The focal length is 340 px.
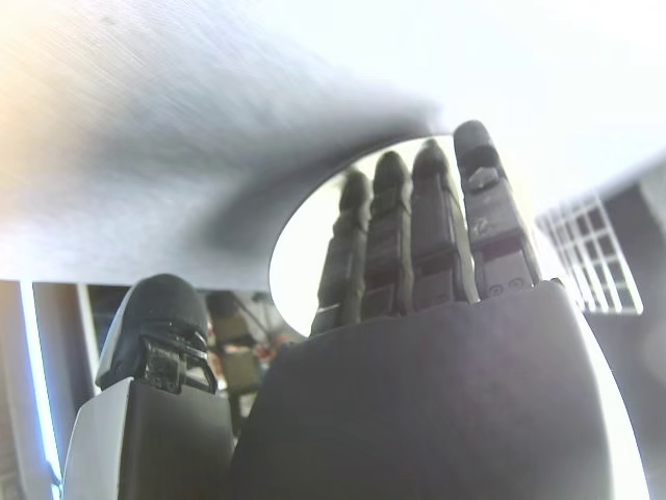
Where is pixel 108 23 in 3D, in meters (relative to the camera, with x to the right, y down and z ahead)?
(-0.057, -0.056, 0.078)

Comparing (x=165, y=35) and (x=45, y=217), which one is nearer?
(x=165, y=35)

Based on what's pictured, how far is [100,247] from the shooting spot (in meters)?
0.208

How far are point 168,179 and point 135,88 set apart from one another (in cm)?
6.2

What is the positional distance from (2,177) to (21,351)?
435 millimetres

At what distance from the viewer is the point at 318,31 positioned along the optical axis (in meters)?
0.100

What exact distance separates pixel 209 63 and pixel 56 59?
1.44 inches

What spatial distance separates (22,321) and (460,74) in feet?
1.858

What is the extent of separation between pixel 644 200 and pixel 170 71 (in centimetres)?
68.4

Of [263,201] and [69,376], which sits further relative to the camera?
[69,376]

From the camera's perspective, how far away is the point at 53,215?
6.11 inches

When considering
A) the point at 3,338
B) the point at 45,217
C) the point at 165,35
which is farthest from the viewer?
the point at 3,338

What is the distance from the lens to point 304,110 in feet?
0.447

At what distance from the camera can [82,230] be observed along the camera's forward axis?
179 millimetres

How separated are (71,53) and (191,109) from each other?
0.122 ft

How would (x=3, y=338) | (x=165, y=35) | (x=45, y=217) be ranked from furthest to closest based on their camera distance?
(x=3, y=338), (x=45, y=217), (x=165, y=35)

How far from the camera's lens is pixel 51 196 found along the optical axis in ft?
0.462

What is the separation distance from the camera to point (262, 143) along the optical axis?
15.0 cm

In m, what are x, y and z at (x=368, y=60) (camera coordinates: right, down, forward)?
(0.004, -0.071, 0.119)

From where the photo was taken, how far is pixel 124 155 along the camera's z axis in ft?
0.425

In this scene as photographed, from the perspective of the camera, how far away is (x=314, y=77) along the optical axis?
12.0 cm

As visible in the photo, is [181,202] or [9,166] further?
[181,202]

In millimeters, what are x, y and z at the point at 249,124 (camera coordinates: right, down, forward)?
(-42, -55, 134)
